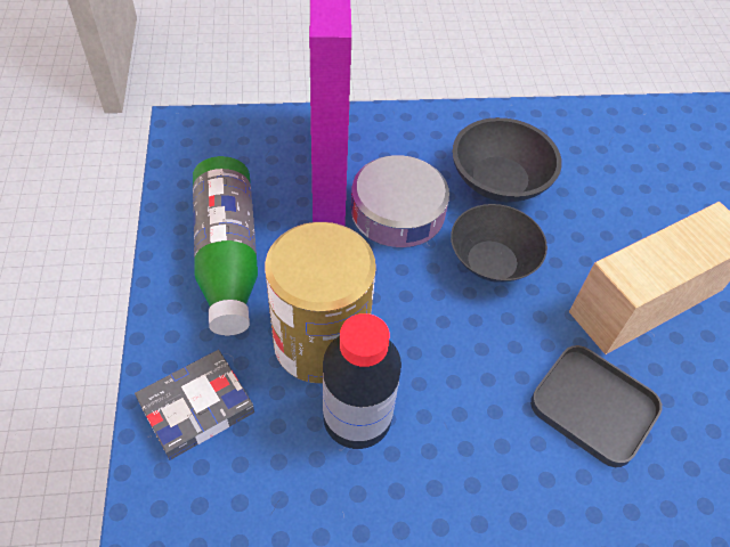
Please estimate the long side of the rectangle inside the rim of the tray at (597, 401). 8.0 centimeters.
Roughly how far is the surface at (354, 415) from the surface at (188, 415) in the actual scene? 12.4 centimeters.
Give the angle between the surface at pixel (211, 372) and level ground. 0°.
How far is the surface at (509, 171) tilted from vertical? 90°.
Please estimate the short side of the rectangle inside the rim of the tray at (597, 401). 6.8 centimeters.
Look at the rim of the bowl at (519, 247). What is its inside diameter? 7.8 centimeters.
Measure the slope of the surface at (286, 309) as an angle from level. 90°.
